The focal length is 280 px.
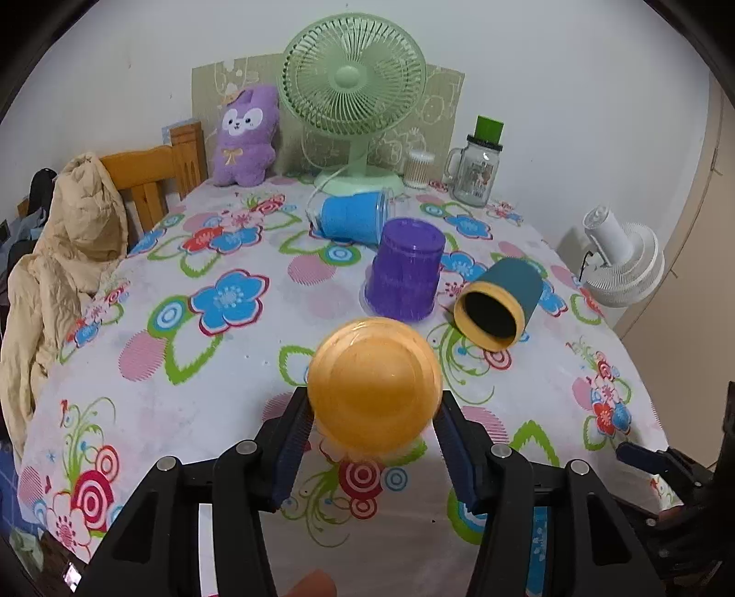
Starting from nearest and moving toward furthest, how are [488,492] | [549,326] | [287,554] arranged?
[488,492] → [287,554] → [549,326]

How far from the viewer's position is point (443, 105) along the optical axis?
47.3 cm

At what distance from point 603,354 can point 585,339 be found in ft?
0.11

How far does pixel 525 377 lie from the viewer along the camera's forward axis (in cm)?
23.0

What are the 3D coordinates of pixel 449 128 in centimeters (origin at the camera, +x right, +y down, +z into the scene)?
(17.9, -43.6, 51.3)

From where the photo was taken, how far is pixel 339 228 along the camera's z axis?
1.069 feet

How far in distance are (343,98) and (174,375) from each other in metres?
0.40

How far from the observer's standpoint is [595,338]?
0.915ft

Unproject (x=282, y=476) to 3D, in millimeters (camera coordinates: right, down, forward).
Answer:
(-25, 45, 70)

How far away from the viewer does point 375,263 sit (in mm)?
243

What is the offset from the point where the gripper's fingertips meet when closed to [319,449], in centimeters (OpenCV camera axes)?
(-3.3, 5.1, 4.1)

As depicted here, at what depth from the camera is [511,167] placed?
573 mm

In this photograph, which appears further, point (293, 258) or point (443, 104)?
point (443, 104)

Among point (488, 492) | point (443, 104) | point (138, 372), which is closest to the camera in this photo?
point (488, 492)

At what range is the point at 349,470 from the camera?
0.17 m

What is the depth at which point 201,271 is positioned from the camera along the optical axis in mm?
287

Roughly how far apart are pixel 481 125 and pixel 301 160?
1.295 ft

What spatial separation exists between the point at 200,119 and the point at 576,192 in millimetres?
1013

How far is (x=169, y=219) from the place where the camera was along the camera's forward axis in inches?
14.66

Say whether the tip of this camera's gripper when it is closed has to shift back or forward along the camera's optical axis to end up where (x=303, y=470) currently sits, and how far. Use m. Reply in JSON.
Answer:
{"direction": "forward", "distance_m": 0.030}

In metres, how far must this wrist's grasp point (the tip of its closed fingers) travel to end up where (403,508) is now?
0.09

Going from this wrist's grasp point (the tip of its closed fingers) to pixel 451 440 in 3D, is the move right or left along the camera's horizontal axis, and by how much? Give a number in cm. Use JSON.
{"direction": "right", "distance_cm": 2.8}

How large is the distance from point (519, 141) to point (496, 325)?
1.873 feet

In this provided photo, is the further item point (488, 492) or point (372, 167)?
point (372, 167)

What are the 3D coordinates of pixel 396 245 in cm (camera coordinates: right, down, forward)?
(2.0, -5.8, 21.3)

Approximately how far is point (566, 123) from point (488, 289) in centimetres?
68.3

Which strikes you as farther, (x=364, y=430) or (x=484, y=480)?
(x=364, y=430)
